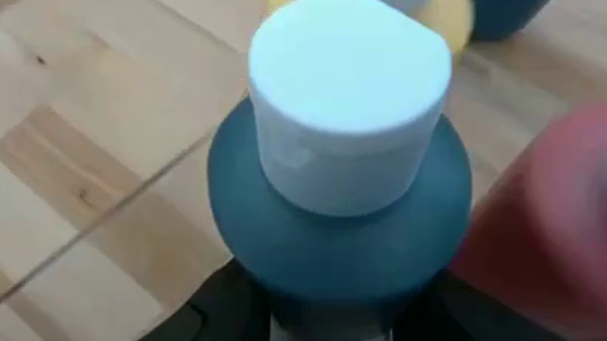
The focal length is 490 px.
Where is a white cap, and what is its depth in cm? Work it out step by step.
Pixel: (349, 66)
Edge pixels: (254, 103), (440, 103)
Apparent span = 440 − 254 = 186 px
Physical span ≈ 2.3 cm
Depth = focal length × physical span / apparent span = 490 × 2.3 / 186 = 6.1 cm
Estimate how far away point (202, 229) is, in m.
0.23
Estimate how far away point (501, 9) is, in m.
0.27
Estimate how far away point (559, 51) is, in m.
0.29
